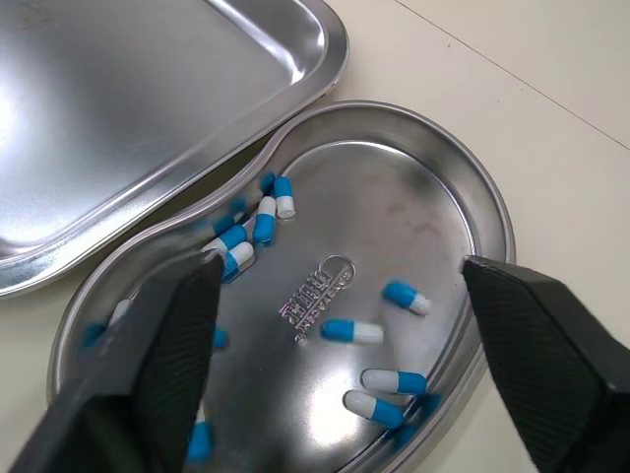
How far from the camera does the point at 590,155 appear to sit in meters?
0.212

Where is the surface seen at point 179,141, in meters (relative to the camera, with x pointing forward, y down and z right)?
(0.187, -0.048, -0.067)

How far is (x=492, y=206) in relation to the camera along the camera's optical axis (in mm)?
166

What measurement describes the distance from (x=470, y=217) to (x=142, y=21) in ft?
0.691

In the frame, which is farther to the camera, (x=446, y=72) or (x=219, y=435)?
(x=446, y=72)

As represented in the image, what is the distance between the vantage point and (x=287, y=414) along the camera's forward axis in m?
0.135

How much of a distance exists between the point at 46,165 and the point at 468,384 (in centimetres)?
19.5

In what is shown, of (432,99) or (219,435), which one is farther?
(432,99)

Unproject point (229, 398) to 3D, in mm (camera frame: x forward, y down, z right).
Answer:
(136, 56, -31)

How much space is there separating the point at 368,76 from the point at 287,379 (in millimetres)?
168

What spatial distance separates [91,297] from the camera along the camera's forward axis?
0.126m

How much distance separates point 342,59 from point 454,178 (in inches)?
3.08

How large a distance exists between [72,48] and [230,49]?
8.4 cm

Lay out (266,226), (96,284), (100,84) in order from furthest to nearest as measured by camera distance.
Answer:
(100,84) → (266,226) → (96,284)

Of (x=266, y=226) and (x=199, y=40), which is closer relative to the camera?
(x=266, y=226)

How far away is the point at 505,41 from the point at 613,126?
0.278ft

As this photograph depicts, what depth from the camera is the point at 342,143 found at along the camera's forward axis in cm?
18.2

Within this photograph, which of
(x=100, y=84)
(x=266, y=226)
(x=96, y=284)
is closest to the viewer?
(x=96, y=284)

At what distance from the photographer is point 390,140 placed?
18.7cm

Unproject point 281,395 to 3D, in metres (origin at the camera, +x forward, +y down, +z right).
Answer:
(0.138, 0.056, -0.013)

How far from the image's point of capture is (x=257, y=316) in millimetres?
151

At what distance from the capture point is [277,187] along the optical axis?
166mm

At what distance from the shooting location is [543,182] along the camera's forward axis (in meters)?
0.199
